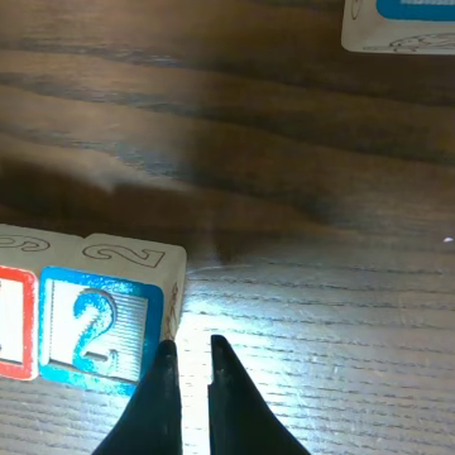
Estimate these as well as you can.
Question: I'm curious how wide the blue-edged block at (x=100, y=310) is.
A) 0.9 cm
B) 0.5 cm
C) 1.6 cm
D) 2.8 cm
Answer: D) 2.8 cm

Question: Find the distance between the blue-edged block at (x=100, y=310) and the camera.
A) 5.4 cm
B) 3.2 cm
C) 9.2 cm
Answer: C) 9.2 cm

